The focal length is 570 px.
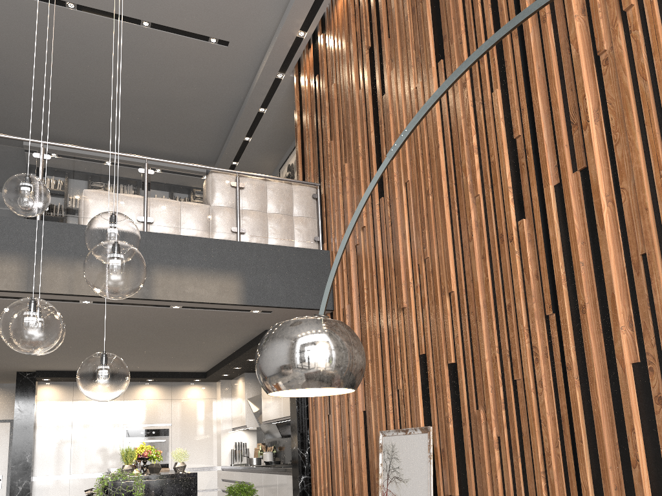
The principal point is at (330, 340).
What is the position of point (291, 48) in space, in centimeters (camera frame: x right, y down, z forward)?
(-44, -327, 633)

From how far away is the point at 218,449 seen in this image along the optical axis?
30.5 ft

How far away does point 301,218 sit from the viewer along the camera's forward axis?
18.3 ft

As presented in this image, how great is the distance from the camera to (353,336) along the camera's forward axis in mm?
1568

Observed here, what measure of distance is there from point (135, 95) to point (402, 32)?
14.2 feet

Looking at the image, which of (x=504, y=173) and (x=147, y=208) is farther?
(x=147, y=208)

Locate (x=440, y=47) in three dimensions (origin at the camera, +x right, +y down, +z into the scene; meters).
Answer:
(0.76, -2.04, 3.94)

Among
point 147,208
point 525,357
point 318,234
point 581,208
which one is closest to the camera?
point 581,208

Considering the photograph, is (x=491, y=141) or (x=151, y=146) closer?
(x=491, y=141)

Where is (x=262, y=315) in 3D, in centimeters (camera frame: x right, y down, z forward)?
(-67, -24, 552)

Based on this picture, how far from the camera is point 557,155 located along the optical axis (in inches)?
115

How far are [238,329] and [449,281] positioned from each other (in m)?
3.02

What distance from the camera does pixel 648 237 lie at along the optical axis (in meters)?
2.39

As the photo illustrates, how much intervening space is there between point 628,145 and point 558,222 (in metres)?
0.49

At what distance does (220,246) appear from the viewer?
5.11 m

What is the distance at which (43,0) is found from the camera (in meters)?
5.77

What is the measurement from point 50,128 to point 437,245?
262 inches

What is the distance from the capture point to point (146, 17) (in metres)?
6.05

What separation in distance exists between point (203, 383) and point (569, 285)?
7.58m

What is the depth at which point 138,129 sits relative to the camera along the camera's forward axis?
8.10 metres

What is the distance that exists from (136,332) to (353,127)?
307cm

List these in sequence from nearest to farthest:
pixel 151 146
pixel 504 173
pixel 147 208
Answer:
pixel 504 173 < pixel 147 208 < pixel 151 146

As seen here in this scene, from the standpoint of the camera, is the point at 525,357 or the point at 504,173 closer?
the point at 525,357
